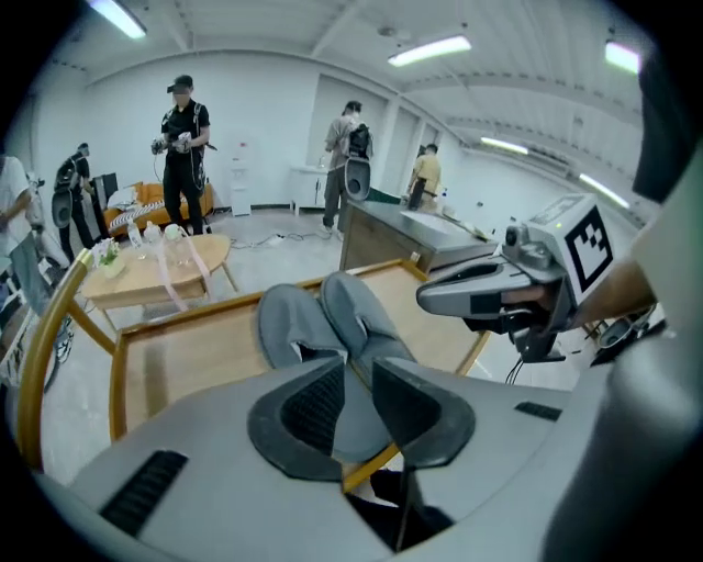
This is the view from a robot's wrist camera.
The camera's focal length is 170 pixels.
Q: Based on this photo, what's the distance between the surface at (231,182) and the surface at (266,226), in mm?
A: 935 millimeters or so.
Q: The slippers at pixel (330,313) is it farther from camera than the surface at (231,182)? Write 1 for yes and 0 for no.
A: 0
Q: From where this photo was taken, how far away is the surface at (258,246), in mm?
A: About 1641 millimeters from the camera.
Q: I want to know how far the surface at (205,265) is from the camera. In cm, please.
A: Roughly 60.2 centimeters from the viewpoint.
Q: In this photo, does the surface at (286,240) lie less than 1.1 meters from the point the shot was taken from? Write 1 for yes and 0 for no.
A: 0
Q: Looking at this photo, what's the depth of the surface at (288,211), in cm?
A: I'd estimate 271.9 centimeters.
